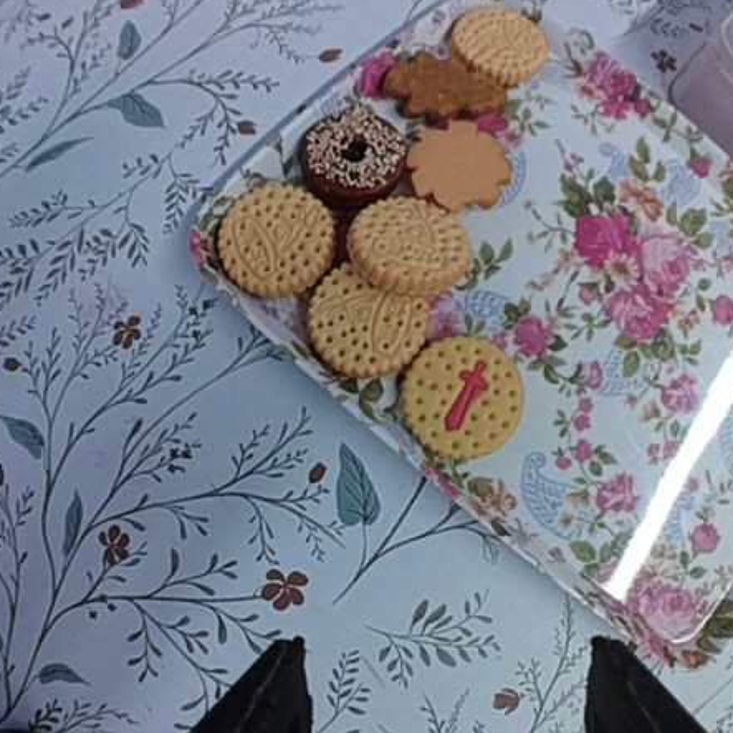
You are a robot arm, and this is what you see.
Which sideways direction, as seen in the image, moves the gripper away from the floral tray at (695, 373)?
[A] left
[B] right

[A]

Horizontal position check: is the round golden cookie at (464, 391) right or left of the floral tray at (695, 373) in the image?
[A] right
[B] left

[B]

